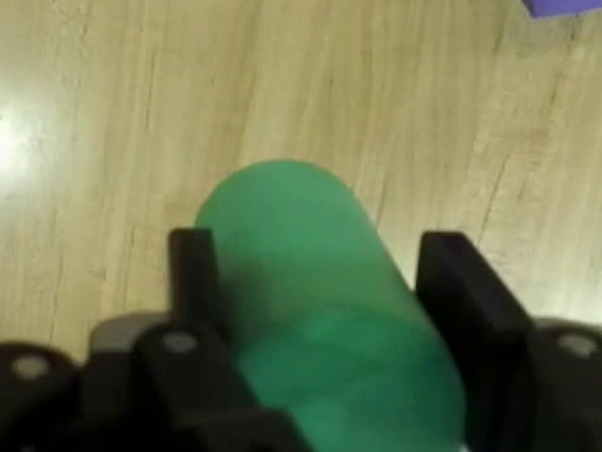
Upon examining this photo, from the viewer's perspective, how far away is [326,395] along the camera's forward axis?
143mm

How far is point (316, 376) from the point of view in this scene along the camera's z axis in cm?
14.3

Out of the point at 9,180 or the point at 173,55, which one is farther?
the point at 9,180

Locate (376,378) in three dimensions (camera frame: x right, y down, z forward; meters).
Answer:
(0.010, 0.022, 0.143)

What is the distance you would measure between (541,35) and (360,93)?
6.2cm

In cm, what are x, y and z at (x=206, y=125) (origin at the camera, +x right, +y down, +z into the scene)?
(-3.5, -3.7, 36.2)

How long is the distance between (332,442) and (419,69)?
0.222 meters

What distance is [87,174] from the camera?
0.374m

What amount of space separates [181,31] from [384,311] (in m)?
0.227

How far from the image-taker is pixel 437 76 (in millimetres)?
347

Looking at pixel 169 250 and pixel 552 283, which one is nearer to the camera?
pixel 169 250

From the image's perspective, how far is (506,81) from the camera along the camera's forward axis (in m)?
0.346

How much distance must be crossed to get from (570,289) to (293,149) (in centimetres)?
11.1

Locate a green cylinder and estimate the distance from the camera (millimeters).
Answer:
(294,237), 164 millimeters

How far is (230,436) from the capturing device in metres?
0.099

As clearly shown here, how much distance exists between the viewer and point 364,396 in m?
0.144

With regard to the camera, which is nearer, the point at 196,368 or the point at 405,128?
the point at 196,368

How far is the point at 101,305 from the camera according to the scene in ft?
1.301
